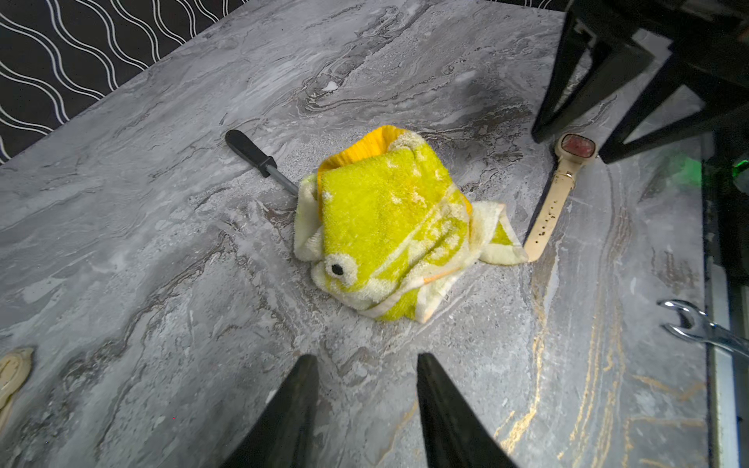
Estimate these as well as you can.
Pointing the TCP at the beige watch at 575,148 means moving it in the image up.
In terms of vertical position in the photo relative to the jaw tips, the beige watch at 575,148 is further up.
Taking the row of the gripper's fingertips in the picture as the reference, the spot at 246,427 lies below it.
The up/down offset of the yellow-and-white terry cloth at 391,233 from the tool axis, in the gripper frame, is 0.5 cm up.
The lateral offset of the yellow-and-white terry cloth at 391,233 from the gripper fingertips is 1.4 cm to the right.
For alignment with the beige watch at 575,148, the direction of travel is right.
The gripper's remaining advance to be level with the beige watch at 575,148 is 19.5 cm.
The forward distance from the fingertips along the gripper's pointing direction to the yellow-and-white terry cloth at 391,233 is 8.6 cm.
